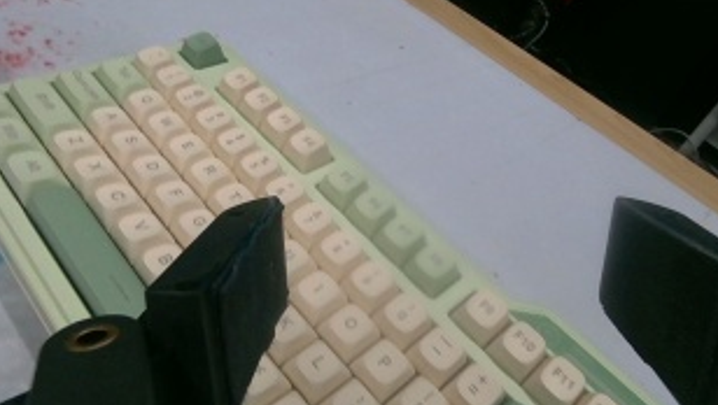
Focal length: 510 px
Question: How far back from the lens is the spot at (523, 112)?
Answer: 38.9 centimeters.

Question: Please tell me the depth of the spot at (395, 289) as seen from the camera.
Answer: 19.9 centimeters.

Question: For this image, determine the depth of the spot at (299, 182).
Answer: 22.7 centimeters.

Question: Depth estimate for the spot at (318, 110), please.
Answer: 33.2 centimeters.

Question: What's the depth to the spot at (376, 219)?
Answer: 22.0 centimeters.

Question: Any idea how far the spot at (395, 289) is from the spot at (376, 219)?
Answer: 3.5 centimeters.

